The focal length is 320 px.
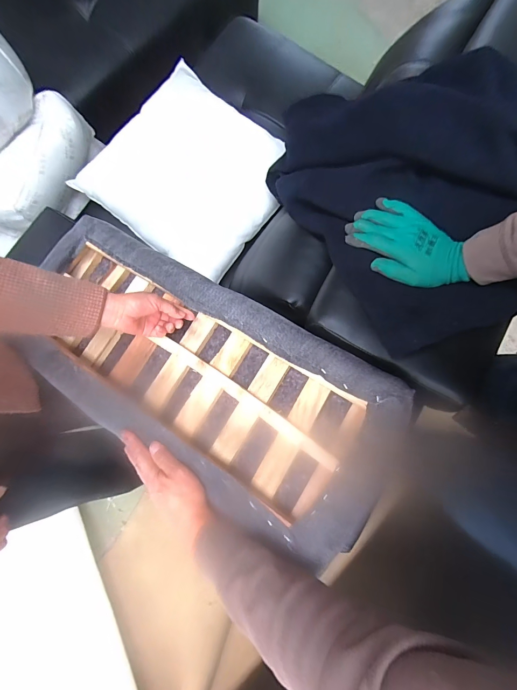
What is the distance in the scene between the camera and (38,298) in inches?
16.97

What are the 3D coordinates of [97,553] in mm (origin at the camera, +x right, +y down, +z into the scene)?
(-593, 769, 1164)

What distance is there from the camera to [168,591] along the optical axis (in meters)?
1.20

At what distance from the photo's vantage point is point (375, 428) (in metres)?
0.46

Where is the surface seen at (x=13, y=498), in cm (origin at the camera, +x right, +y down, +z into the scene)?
(-50.6, 31.8, 65.2)

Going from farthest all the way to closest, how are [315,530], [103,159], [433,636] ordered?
1. [103,159]
2. [315,530]
3. [433,636]

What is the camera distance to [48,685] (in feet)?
4.20

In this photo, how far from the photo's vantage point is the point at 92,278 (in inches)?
28.30

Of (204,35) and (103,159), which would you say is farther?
(204,35)

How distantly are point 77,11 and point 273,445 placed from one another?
1.57m

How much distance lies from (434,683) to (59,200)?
1.15m

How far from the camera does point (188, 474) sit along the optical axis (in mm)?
454

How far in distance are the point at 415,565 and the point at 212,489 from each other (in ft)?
1.27

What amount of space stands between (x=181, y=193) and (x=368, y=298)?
644mm

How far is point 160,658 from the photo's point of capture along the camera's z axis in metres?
1.11

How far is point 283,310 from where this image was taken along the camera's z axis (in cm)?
61.7

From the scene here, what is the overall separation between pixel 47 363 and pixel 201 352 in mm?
278

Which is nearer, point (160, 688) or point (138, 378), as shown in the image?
point (138, 378)

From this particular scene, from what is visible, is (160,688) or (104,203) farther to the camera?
(160,688)

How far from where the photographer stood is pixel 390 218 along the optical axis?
517 mm

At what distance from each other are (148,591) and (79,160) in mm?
1477

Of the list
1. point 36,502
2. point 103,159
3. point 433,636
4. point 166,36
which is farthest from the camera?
point 166,36

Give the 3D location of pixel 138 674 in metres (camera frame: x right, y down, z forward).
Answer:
(-0.406, 1.116, 1.070)
